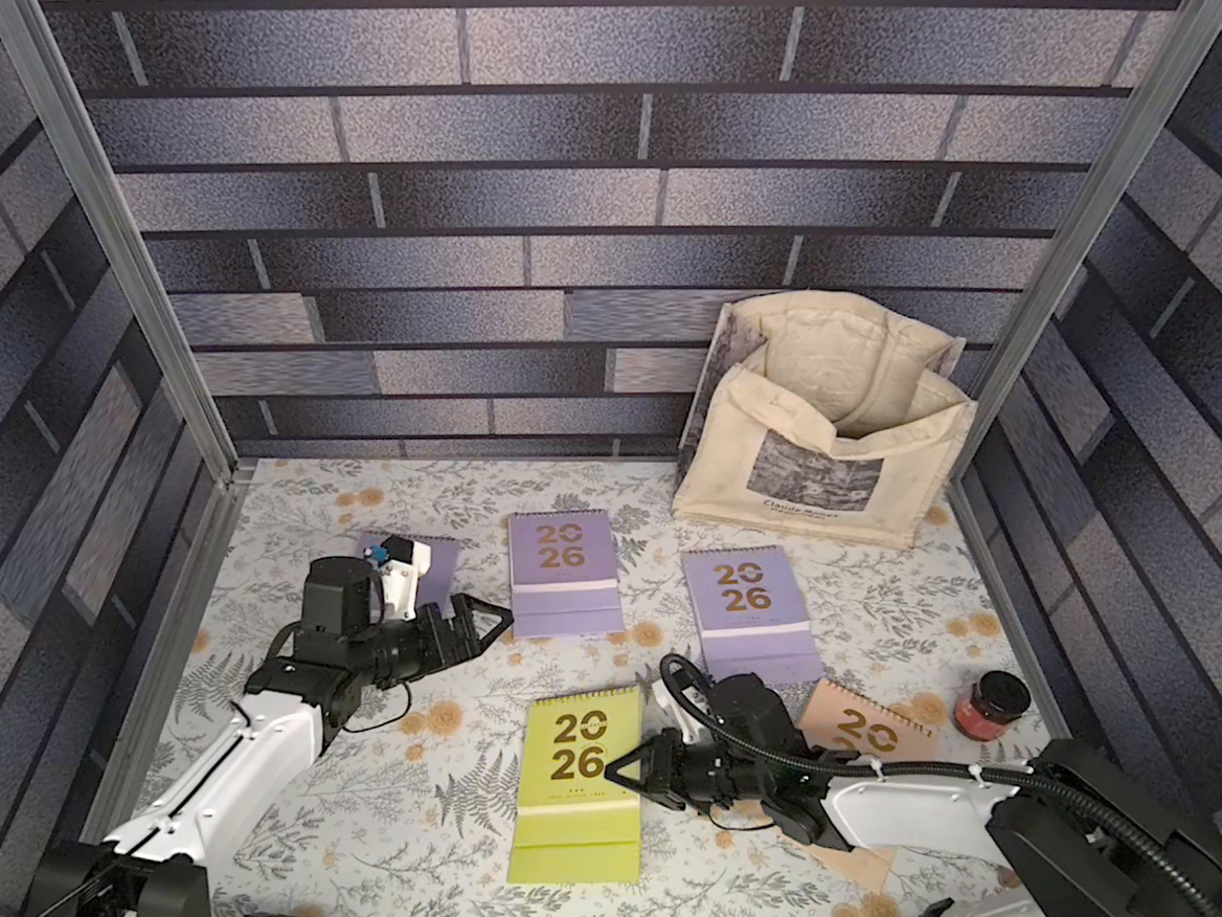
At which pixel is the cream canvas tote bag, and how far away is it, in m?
(831, 411), 1.150 m
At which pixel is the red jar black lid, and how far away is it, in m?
(989, 705), 0.879 m
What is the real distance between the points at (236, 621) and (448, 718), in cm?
33.6
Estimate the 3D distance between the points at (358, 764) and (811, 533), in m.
0.719
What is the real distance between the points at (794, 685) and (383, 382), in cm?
73.4
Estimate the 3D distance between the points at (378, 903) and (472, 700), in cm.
25.5
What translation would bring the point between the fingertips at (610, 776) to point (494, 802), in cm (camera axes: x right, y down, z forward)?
-13.3, 4.1, 3.2
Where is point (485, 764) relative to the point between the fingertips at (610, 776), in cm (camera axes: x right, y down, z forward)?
-14.5, 0.6, 6.1
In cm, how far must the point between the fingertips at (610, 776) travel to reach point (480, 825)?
16.0
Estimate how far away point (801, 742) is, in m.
0.717
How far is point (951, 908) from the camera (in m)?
0.668
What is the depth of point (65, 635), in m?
0.867
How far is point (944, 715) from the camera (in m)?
0.959
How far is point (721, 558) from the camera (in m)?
1.108
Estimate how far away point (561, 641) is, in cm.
103.1
